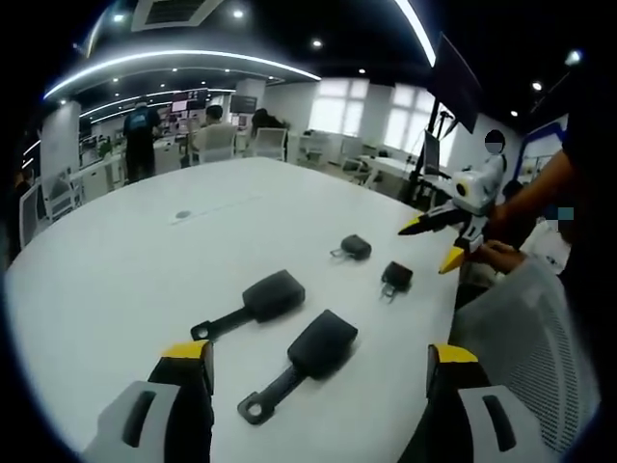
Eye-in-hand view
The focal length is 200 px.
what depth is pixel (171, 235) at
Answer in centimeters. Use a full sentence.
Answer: The distance between the lens and pixel (171, 235) is 35 centimeters.
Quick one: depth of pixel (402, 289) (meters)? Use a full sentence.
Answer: The estimated depth of pixel (402, 289) from the camera is 0.34 meters.
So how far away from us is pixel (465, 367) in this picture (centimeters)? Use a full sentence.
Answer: From where the picture was taken, pixel (465, 367) is about 6 centimeters away.
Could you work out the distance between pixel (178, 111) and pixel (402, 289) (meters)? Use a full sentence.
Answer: The real-world distance between pixel (178, 111) and pixel (402, 289) is approximately 4.76 meters.
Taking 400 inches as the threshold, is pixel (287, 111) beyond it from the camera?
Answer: no
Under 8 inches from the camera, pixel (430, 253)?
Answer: no
